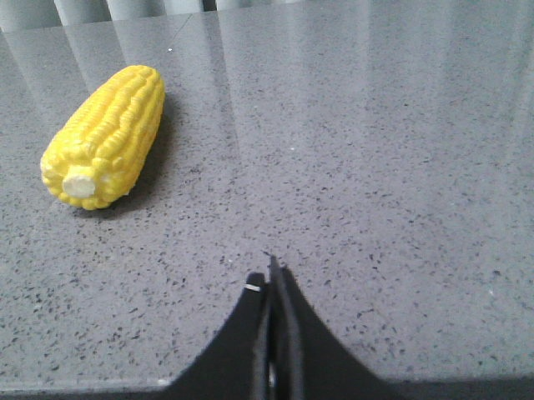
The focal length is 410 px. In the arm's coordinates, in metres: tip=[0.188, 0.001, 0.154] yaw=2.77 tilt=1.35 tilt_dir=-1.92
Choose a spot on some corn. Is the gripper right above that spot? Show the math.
Corn: pixel (93, 158)
Where the gripper would land: (292, 394)
Error right in the image ≈ -0.092 m
Error up in the image ≈ 0.109 m
Image right, in the arm's axes = (cos(yaw), sin(yaw)) = (cos(2.77), sin(2.77)) = (-0.932, 0.363)
Image up, in the arm's axes = (-sin(yaw), cos(yaw)) = (-0.363, -0.932)
Move = error right × image right + error up × image up = -0.092 × (-0.932, 0.363) + 0.109 × (-0.363, -0.932) = (0.046, -0.135) m
New position = tip + move = (0.188, 0.001) + (0.046, -0.135) = (0.234, -0.134) m
Distance to move = √(0.046² + (-0.135)²) = 0.143 m
Lined up (within 0.02 m)? 0.143 ≥ 0.02, so no
